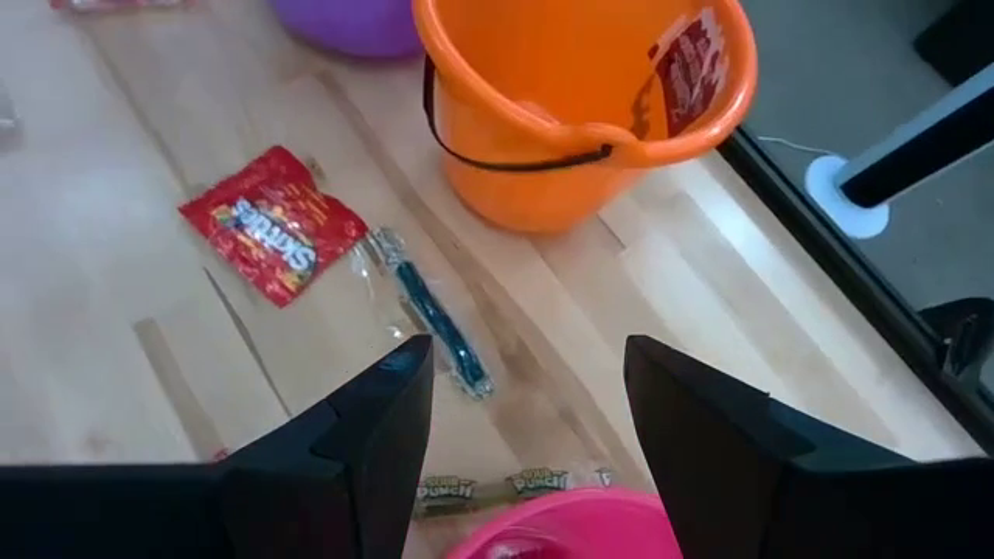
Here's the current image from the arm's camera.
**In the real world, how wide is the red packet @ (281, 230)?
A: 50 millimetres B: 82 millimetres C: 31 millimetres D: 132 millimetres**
B

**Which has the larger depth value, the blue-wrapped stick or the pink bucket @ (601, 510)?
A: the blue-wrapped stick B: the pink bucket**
A

